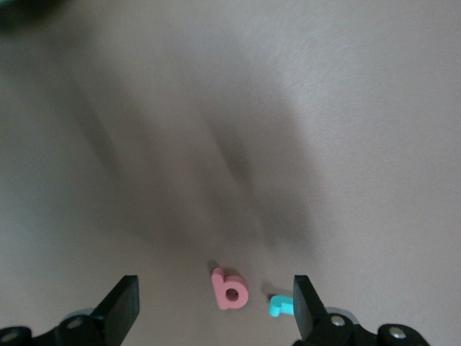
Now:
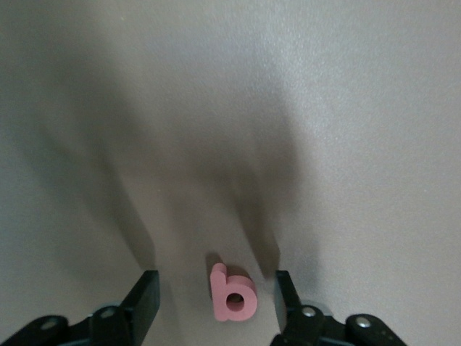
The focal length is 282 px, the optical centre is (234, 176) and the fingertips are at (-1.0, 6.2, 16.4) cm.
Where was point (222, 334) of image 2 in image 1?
[226, 318]
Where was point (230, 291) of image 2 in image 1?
[227, 287]
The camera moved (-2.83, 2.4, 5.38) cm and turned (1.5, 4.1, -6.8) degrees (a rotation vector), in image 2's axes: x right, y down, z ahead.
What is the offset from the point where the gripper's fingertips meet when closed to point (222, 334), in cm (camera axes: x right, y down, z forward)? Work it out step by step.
Match in image 1: (226, 318)
Lens distortion: small
Without the rotation = (226, 318) rotated by (-1.5, -4.1, 6.8) degrees = (188, 325)
Disparity in x = 188 - 222 = -34 px
Pixels from centre = 188 - 234 = -46 px
Depth = (focal length × move right - pixels from centre × move ahead) / disparity = (282 × (-2.83) - (-46) × 5.38) / (-34) = (-798.06 - (-247.48)) / (-34) = -550.58 / (-34) = 16.2 cm
Right of the camera = (x - centre x) × depth / focal length = (222 - 234) × 16.2 / 282 = -0.7 cm
Down from the camera = (y - centre y) × depth / focal length = (334 - 176) × 16.2 / 282 = 9.1 cm
From the fingertips = (right, down, depth) - fingertips = (-0.7, 9.1, 16.2) - (-1.0, 6.2, 16.4) = (0.3, 2.9, -0.2) cm
If I closed now, would that point be between the fingertips? no
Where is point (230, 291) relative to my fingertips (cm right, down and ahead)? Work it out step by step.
Match in image 1: (227, 287)
Lens distortion: small
Without the rotation = (227, 287) rotated by (-1.5, -4.1, 6.8) degrees = (193, 293)
Disparity in x = 193 - 230 = -37 px
Pixels from centre = 193 - 234 = -41 px
Depth = (focal length × move right - pixels from centre × move ahead) / disparity = (282 × (-2.83) - (-41) × 5.38) / (-37) = (-798.06 - (-220.58)) / (-37) = -577.48 / (-37) = 15.6 cm
Right of the camera = (x - centre x) × depth / focal length = (230 - 234) × 15.6 / 282 = -0.2 cm
Down from the camera = (y - centre y) × depth / focal length = (291 - 176) × 15.6 / 282 = 6.4 cm
From the fingertips = (right, down, depth) - fingertips = (-0.2, 6.4, 15.6) - (-1.0, 6.2, 16.4) = (0.8, 0.2, -0.8) cm
If I closed now, would that point be between the fingertips? yes
